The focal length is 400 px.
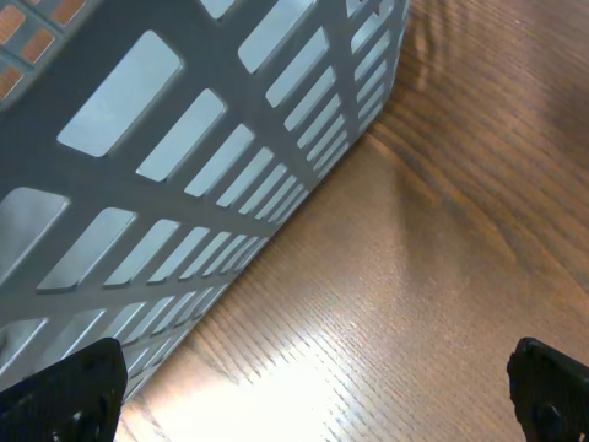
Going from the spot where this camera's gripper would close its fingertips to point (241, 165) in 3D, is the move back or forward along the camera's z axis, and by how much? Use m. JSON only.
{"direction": "forward", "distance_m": 0.035}

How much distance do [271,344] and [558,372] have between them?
21.7 centimetres

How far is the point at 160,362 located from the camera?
0.850 ft

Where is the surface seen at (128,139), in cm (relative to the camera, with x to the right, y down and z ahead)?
(-3.3, -1.6, 8.2)

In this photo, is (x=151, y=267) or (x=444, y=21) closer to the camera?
(x=151, y=267)

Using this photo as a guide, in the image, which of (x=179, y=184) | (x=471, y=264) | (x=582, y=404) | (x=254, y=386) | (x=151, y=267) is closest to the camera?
(x=582, y=404)

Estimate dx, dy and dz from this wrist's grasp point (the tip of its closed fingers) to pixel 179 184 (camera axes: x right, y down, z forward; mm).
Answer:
(-34, -44, 13)

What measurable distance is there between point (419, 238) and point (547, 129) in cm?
11.0

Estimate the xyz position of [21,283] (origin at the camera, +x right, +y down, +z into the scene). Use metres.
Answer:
(-0.058, 0.013, 0.087)

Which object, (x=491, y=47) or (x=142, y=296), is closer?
(x=142, y=296)

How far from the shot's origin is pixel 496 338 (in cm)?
23.9

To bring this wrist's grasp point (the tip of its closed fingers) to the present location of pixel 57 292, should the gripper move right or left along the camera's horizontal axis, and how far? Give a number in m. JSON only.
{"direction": "left", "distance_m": 0.062}

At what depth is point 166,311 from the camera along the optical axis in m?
0.18

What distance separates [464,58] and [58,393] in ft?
0.96

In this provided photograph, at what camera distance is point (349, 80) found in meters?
0.15

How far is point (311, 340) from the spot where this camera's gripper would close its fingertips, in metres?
0.18

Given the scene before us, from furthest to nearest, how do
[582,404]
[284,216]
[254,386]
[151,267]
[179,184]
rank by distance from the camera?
[254,386] → [284,216] → [151,267] → [179,184] → [582,404]

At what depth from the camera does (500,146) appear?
256 mm

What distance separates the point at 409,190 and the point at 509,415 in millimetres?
150

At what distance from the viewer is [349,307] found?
26.3 centimetres

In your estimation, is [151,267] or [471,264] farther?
[471,264]

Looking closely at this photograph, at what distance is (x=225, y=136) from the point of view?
110 millimetres

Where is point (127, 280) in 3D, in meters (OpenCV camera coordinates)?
(-0.051, 0.018, 0.124)

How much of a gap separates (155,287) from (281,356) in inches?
5.75

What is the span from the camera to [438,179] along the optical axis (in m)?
0.26

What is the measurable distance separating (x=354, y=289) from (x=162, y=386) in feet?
0.50

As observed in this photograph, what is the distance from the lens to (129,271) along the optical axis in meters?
0.12
